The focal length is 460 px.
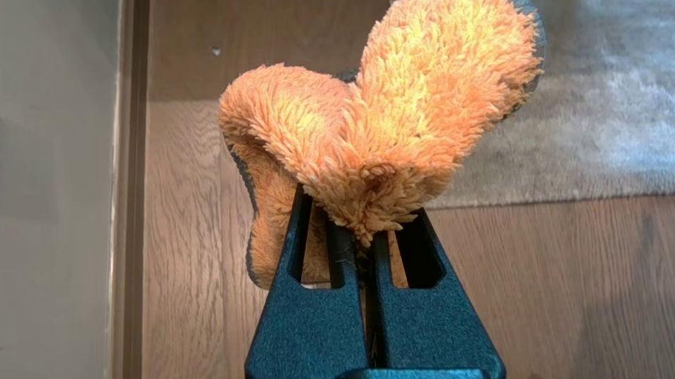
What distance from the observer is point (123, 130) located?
0.63m

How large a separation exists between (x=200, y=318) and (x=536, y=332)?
0.47 m

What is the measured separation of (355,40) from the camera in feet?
2.40

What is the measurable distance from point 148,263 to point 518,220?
545mm

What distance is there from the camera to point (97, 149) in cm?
56.1

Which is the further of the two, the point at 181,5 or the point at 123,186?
the point at 181,5

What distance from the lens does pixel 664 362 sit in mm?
665

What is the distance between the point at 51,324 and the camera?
0.45 meters

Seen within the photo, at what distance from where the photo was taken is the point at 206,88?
70.8 centimetres

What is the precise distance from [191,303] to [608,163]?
2.131 ft

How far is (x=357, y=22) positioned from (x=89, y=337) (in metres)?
0.59

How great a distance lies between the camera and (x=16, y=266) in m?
0.40

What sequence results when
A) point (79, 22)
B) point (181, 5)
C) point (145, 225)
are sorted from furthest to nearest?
point (181, 5) > point (145, 225) > point (79, 22)

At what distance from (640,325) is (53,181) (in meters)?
0.78

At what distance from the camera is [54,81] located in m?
0.47

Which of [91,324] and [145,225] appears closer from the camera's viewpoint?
[91,324]

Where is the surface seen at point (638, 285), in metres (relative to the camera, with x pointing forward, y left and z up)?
(0.682, -0.428, -0.136)

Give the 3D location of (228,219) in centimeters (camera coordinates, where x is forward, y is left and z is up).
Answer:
(67.4, 16.3, -4.5)

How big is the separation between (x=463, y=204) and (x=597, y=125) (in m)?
0.24

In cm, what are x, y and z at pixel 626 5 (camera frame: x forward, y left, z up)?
(75.2, -46.5, 29.8)

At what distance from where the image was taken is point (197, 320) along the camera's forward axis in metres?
0.65

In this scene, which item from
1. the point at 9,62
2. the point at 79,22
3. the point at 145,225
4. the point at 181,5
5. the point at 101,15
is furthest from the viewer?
the point at 181,5
